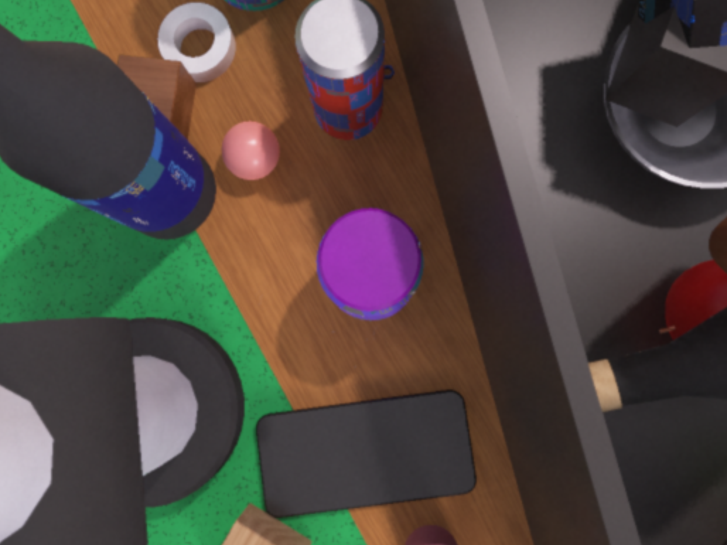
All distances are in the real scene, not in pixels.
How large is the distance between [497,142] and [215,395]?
28.0 cm

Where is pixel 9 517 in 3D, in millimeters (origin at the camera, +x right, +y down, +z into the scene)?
(-136, 94, 265)

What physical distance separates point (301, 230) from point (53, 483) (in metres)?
0.29

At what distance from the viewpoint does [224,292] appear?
1.736 ft

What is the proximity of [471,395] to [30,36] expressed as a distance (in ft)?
1.47

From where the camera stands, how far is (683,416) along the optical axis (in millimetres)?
510

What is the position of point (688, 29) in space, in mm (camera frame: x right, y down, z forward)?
(180, -135, 392)

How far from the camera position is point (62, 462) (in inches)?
11.28

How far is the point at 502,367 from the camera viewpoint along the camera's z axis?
0.44 metres

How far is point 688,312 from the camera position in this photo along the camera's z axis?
462 millimetres

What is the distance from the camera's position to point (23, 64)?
284 mm

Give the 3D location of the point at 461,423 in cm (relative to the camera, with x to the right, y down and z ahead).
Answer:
(7.1, 10.9, 50.7)

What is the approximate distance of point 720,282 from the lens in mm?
453

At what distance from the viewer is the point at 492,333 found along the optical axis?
446 mm

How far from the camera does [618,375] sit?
1.371ft
